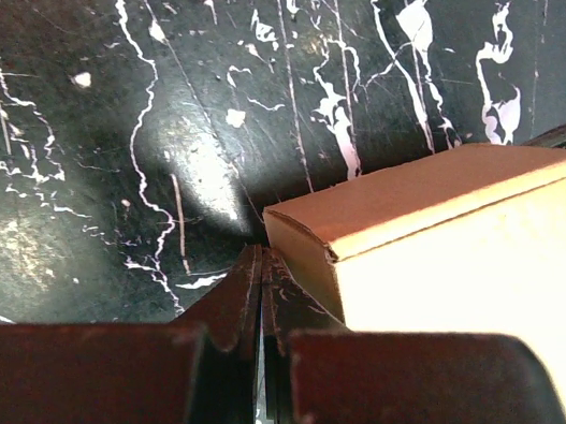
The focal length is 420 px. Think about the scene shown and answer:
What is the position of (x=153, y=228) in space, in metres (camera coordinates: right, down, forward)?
(-0.044, 0.005, 0.139)

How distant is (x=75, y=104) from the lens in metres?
0.123

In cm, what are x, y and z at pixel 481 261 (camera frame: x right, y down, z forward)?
(5.7, 1.4, 12.2)

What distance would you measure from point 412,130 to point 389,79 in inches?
0.90

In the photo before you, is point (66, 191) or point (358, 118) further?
point (358, 118)

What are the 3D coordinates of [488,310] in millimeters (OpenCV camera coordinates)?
(61, 29, 127)

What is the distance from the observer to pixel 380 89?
0.160 m

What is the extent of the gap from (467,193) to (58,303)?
129 millimetres

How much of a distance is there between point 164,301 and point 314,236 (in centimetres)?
6.5

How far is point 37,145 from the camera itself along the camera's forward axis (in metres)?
0.121

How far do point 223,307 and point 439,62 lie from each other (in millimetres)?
135

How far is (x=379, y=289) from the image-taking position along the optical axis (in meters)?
0.111

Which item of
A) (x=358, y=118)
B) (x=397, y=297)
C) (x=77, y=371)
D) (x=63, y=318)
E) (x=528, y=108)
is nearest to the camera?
(x=77, y=371)

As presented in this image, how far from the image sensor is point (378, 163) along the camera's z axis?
16.7 cm

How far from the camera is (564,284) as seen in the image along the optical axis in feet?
0.451

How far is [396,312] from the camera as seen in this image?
0.378 feet

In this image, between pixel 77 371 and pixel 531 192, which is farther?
pixel 531 192

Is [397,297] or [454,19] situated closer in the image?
[397,297]

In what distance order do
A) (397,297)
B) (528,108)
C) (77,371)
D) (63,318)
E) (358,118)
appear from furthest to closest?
(528,108)
(358,118)
(63,318)
(397,297)
(77,371)

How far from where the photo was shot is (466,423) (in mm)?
31

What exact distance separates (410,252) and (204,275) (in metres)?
0.073

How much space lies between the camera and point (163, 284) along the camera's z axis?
0.475ft

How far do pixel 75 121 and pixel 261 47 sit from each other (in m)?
0.065
